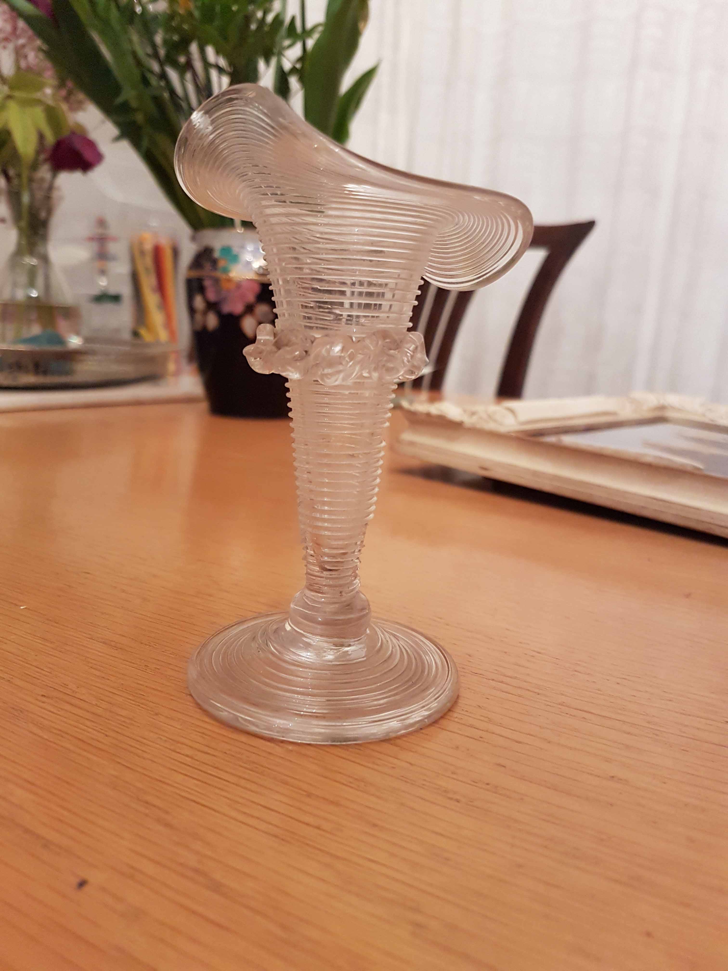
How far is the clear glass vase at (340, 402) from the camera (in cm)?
19.3
